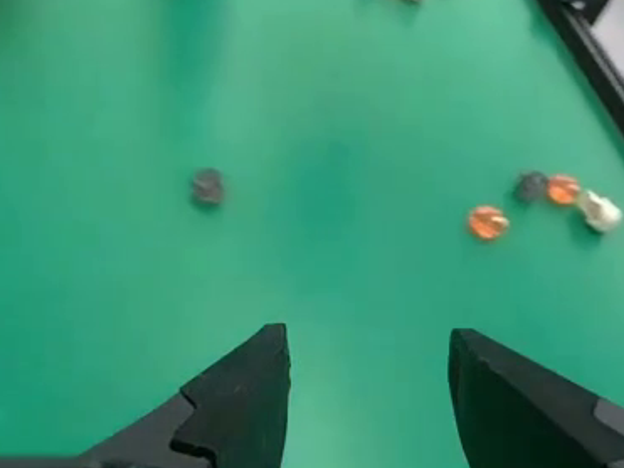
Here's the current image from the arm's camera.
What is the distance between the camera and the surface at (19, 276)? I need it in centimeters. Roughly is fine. 29 centimeters
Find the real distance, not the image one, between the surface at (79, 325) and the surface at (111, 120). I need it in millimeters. 152 millimeters
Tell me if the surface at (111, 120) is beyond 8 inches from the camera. yes
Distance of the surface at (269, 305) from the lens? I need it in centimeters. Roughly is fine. 31 centimeters
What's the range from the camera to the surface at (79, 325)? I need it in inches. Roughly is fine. 11 inches
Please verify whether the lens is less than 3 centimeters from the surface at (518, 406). no
